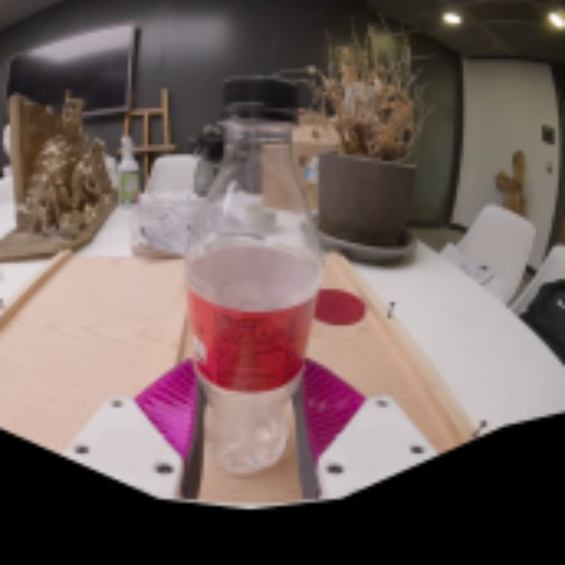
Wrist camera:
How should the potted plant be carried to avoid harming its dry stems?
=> Lift it by the pot, keeping it upright.
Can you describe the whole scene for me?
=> A clear plastic bottle with a red label and a black cap stands between the jaws of a gripper, over a light wooden board on a white table. Behind it are a potted plant with dry stems, a gold-coloured sculpture and a spray bottle. White chairs, an easel and a wall-mounted screen are in the room around the table.
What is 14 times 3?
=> 42
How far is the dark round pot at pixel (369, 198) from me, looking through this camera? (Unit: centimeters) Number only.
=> 51.3
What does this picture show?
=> A gripper with white and magenta parts is positioned around a clear plastic bottle in a room with a white table and chairs.
